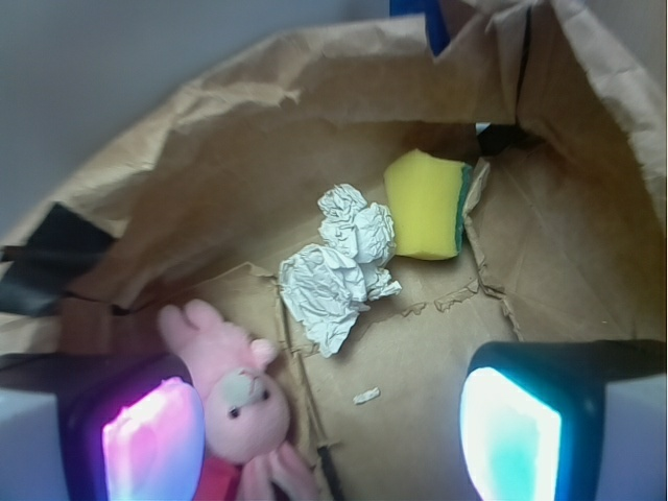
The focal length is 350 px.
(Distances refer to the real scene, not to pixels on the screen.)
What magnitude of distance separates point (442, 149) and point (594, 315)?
0.122m

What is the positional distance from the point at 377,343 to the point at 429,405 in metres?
0.038

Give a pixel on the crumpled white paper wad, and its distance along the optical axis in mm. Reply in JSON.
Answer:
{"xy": [340, 264], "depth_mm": 141}

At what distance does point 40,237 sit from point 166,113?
6.1 cm

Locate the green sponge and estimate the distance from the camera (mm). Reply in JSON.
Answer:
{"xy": [424, 205], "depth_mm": 168}

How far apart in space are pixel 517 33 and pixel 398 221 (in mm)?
91

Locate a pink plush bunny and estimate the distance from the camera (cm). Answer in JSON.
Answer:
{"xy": [243, 403], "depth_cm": 14.0}

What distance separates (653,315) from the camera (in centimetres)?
14.6

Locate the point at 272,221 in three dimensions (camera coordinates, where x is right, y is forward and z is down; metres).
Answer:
(-0.027, 0.206, -0.020)

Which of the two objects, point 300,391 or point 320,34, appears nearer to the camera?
point 320,34

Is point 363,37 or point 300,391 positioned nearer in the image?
point 363,37

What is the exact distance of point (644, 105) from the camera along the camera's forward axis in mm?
89

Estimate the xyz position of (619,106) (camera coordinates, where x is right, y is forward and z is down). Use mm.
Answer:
(90, 92, -44)

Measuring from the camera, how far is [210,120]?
0.420 feet

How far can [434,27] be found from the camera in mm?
120

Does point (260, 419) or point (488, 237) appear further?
point (488, 237)

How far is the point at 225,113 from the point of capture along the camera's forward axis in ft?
0.423

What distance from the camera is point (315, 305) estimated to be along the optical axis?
16.8 centimetres

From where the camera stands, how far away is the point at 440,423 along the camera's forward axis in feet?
0.520

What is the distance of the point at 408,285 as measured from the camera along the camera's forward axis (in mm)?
184

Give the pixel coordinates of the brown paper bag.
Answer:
(262, 114)
